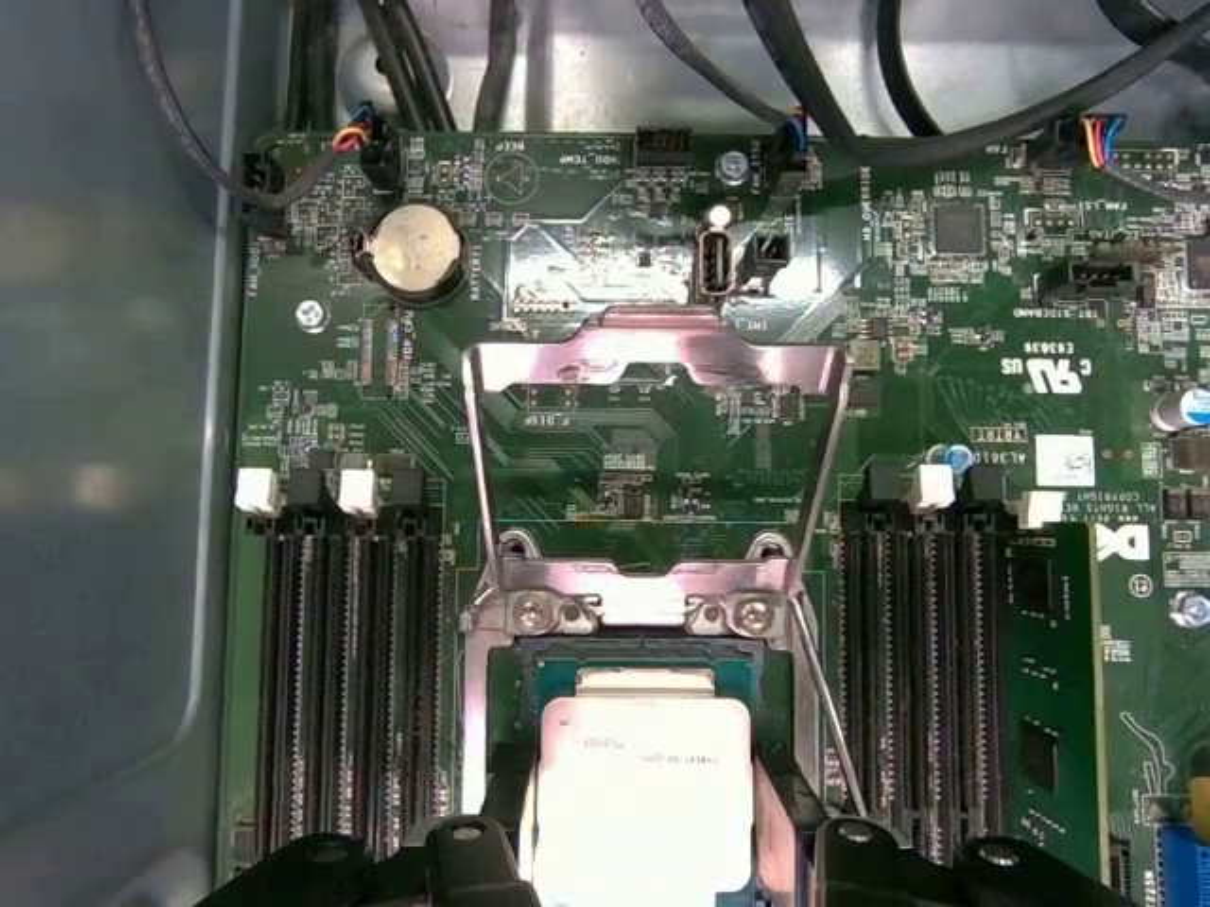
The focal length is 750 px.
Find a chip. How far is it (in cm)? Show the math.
Position in the image: (955, 222)
Edges: (934, 229), (984, 229)
Span in the image = 984 - 934 = 50 px
Actual span ≈ 1.1 cm
Depth = focal length · actual span / span in the image = 750 · 1.1 / 50 = 16.5 cm
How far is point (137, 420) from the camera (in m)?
0.136
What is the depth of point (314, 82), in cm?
18.8
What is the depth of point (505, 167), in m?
0.171
